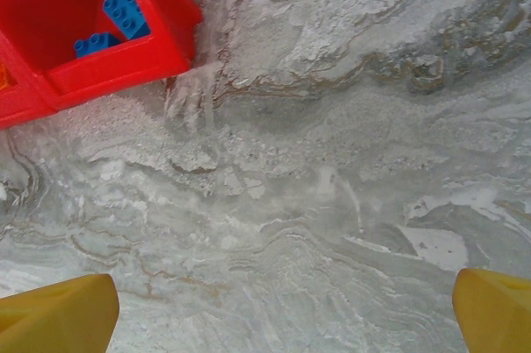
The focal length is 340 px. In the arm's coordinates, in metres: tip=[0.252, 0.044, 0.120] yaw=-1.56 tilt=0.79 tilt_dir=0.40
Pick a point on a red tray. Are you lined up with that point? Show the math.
Red tray: at (49, 4)
Spot straight below the gripper: (353, 270)
Error right in the image ≈ -0.214 m
Error up in the image ≈ 0.201 m
Image right, in the arm's axes = (cos(yaw), sin(yaw)) = (cos(-1.56), sin(-1.56)) = (0.011, -1.000)
Image up, in the arm's axes = (-sin(yaw), cos(yaw)) = (1.000, 0.011)
Move = error right * image right + error up * image up = -0.214 * (0.011, -1.000) + 0.201 * (1.000, 0.011) = (0.199, 0.216) m
Goal = tip + move = (0.252, 0.044) + (0.199, 0.216) = (0.451, 0.260) m
Length of the move = sqrt(0.199^2 + 0.216^2) = 0.294 m
Lined up (within 0.02 m)? 0.294 >= 0.02, so no
